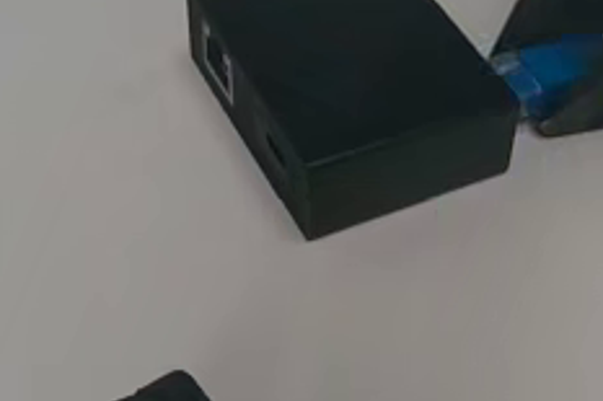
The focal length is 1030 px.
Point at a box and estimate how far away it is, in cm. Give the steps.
Location: (353, 81)
Opposite edges: (231, 120), (468, 36)
Apparent size = sqrt((468 - 231)^2 + (120 - 36)^2) = 251 px
Physical size: about 4.9 cm
Depth = focal length * physical size / apparent size = 1030 * 4.9 / 251 = 20.1 cm
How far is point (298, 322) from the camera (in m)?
0.17
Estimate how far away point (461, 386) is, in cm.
16.9
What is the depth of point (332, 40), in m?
0.20
